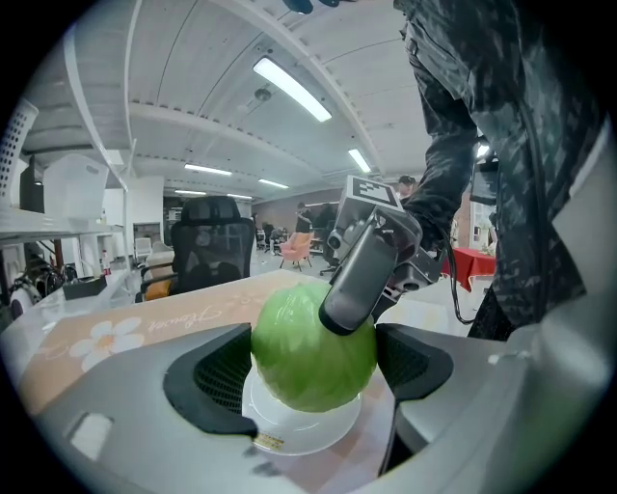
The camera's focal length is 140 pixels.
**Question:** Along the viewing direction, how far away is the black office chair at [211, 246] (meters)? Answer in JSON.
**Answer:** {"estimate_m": 0.742}

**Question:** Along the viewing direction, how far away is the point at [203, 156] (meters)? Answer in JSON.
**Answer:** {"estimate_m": 2.731}

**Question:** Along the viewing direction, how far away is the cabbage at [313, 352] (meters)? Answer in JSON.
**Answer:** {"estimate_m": 0.080}

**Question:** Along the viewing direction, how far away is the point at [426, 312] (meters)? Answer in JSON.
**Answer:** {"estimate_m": 0.269}

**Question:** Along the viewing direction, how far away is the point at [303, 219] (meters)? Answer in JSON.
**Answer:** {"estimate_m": 3.818}

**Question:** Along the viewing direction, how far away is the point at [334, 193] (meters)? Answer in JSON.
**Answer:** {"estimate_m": 4.366}

